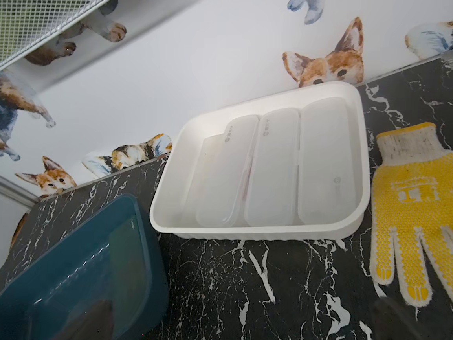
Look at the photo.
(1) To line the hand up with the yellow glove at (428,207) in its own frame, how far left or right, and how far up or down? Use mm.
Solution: Right by 232 mm / down by 111 mm.
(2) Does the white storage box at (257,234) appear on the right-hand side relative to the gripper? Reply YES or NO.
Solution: YES.
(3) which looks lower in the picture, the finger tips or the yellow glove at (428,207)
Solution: The finger tips.
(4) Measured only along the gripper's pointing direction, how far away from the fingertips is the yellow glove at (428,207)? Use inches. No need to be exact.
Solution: About 8 in.
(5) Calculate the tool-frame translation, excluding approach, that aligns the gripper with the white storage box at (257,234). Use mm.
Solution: Right by 16 mm / down by 156 mm.
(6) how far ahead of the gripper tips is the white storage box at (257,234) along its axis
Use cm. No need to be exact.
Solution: About 22 cm.
